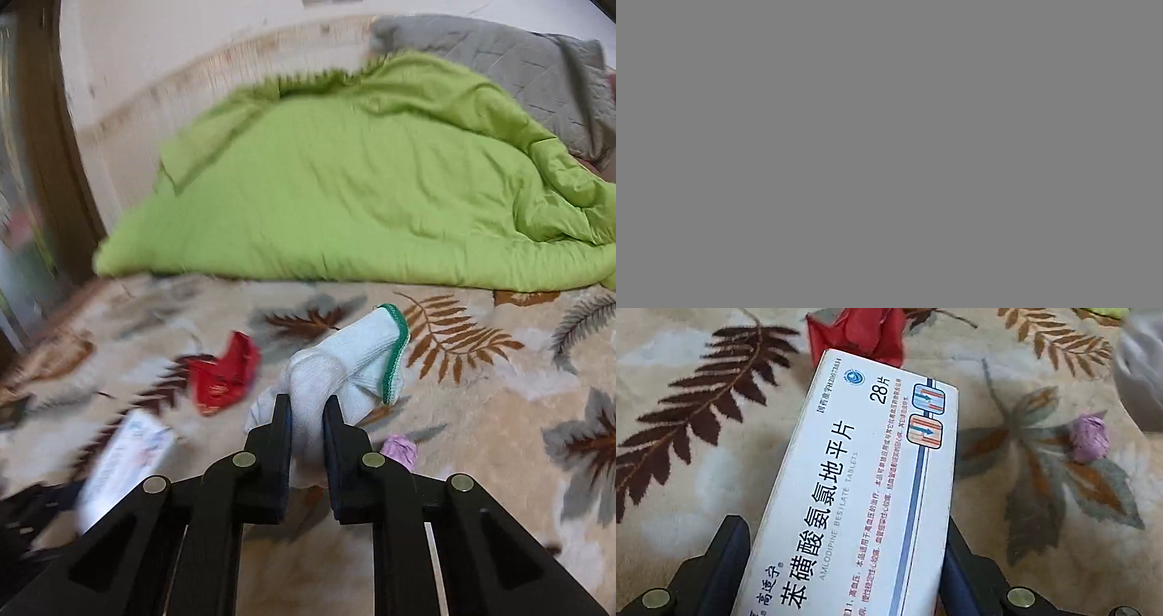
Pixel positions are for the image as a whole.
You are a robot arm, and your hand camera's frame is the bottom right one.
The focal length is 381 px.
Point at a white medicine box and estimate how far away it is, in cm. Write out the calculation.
Location: (858, 507)
Edge pixels: (764, 509), (942, 562)
Size in pixels = √((942 − 764)² + (562 − 509)²) = 186 px
True size ≈ 4.9 cm
Depth = focal length × true size ÷ size in pixels = 381 × 4.9 ÷ 186 = 10.0 cm
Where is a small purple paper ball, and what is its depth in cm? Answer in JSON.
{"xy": [1089, 436], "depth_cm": 20.9}
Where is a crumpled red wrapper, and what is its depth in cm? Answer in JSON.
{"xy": [858, 323], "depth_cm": 23.3}
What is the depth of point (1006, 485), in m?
0.192
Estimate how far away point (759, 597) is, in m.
0.085
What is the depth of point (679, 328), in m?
0.239
